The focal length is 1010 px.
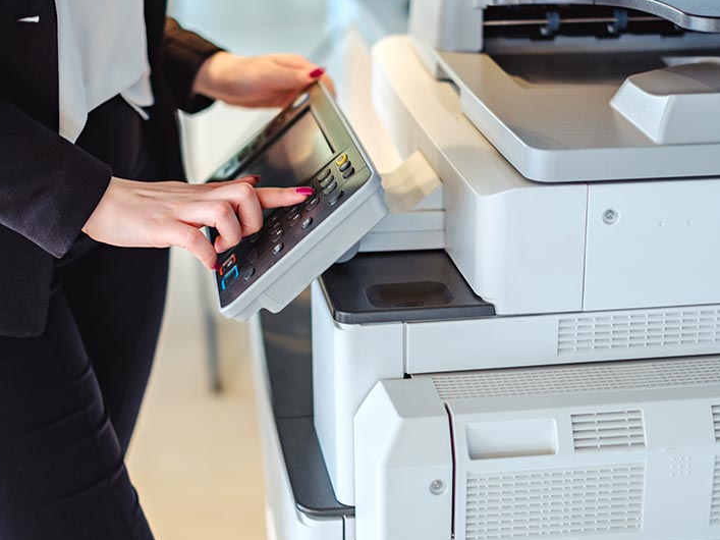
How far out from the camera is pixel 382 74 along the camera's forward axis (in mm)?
1201

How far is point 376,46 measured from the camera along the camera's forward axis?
51.0 inches

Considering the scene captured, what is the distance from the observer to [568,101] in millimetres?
865

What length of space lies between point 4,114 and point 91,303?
1.06ft

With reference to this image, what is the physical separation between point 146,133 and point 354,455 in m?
0.47

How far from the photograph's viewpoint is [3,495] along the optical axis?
0.84 metres

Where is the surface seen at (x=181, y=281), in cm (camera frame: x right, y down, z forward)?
(-47, 3, 271)

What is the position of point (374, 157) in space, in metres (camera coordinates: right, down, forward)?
(0.02, -0.13, 1.18)

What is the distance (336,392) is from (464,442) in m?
0.12

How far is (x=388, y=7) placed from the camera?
6.23 feet

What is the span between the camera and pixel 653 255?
0.78 m

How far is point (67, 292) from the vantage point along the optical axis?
1.03m

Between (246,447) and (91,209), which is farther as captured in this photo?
(246,447)

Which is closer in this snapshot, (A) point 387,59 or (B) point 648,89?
(B) point 648,89

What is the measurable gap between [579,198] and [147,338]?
540 millimetres

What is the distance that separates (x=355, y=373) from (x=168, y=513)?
3.63 feet

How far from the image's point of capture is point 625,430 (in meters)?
0.77

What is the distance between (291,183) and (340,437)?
0.23 m

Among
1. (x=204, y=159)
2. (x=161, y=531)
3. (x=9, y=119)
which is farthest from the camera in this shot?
(x=204, y=159)

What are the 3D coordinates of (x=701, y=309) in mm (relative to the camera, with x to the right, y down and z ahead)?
(274, 32, 811)

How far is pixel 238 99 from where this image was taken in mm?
1192

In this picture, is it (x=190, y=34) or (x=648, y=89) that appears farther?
(x=190, y=34)

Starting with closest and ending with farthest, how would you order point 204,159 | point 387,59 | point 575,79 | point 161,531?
1. point 575,79
2. point 387,59
3. point 161,531
4. point 204,159
